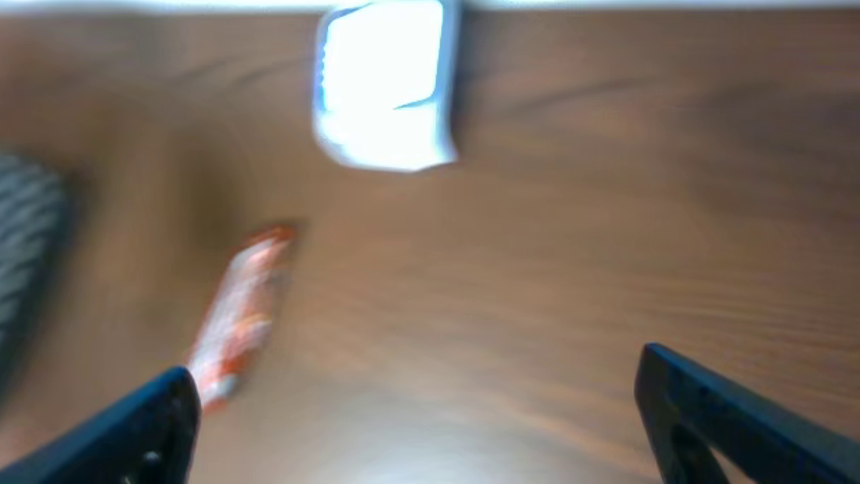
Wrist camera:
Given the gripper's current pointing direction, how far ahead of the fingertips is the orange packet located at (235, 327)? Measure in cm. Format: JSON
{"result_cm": 26.5}
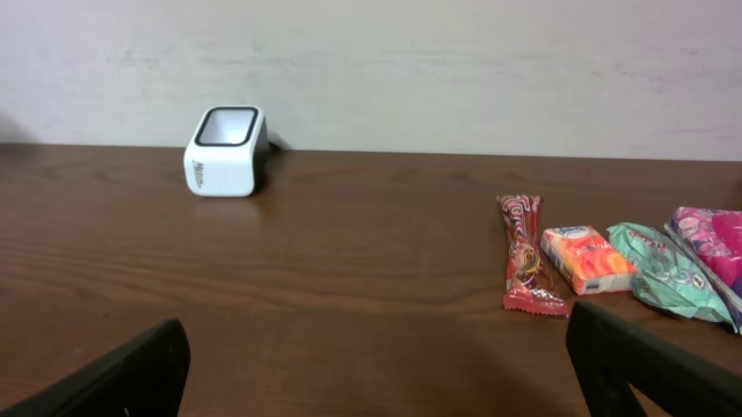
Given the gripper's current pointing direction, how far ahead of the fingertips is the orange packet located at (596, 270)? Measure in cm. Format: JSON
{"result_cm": 20.6}
